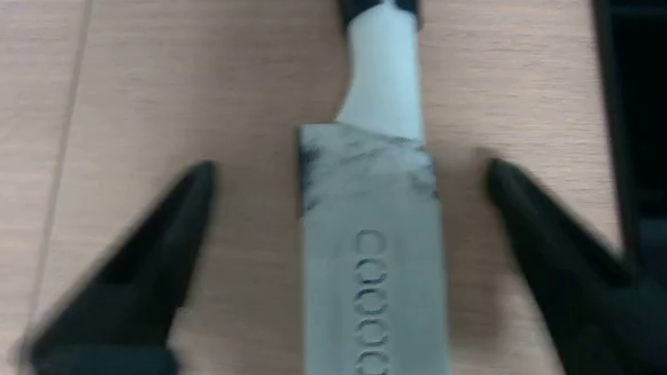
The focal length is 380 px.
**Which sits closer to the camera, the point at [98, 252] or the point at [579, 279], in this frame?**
point at [579, 279]

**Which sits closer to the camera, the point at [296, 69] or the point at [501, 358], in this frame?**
point at [501, 358]

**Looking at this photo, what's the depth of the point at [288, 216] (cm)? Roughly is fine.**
15

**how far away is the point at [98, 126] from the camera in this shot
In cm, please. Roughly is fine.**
16

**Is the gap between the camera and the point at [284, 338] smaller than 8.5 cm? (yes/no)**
no

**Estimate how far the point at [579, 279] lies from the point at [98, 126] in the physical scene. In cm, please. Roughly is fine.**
18

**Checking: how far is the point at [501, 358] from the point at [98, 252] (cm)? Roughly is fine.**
16

